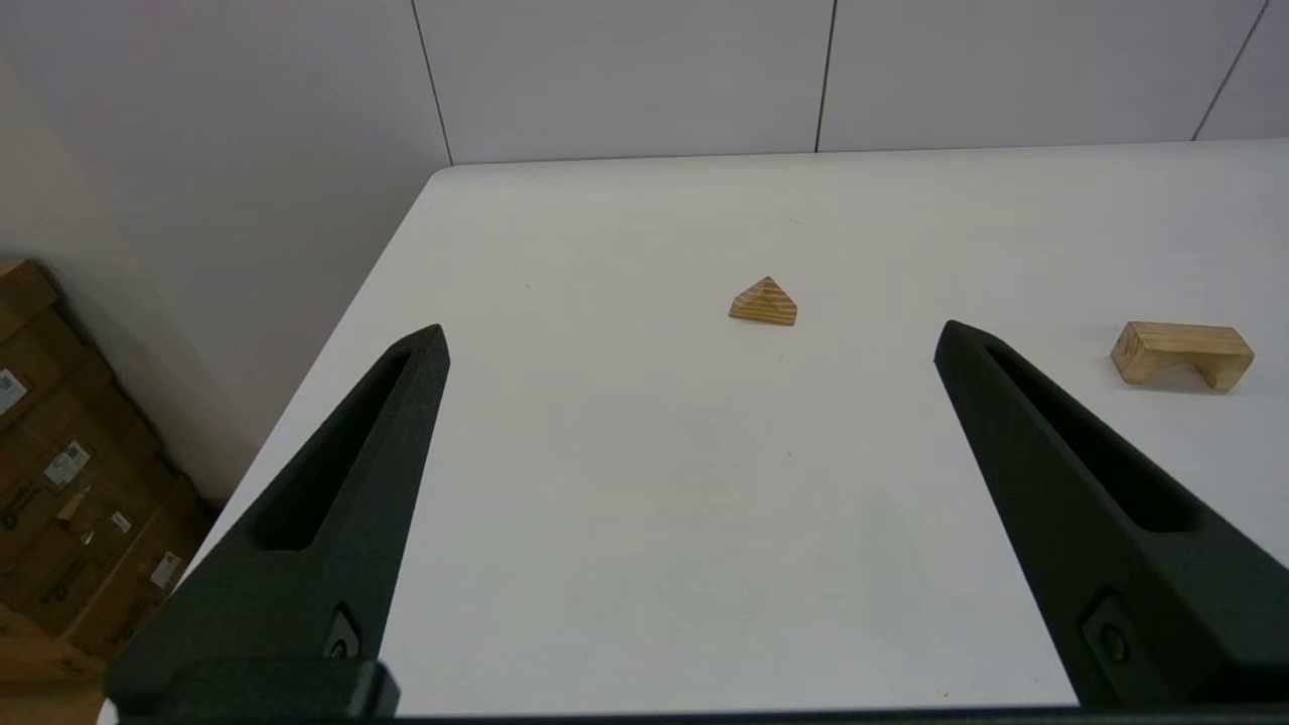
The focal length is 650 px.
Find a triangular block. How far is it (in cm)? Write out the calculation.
Pixel: (764, 302)
Endpoints: (738, 295), (794, 303)
Apparent size = sqrt((794 - 738)**2 + (303 - 295)**2) = 57 px
Physical size ~ 4.2 cm
Depth = focal length * physical size / apparent size = 650 * 4.2 / 57 = 47.9 cm
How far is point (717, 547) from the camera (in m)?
0.335
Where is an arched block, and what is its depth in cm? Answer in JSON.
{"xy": [1182, 352], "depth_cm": 39.2}
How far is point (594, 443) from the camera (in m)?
0.393
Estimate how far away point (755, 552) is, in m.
0.331
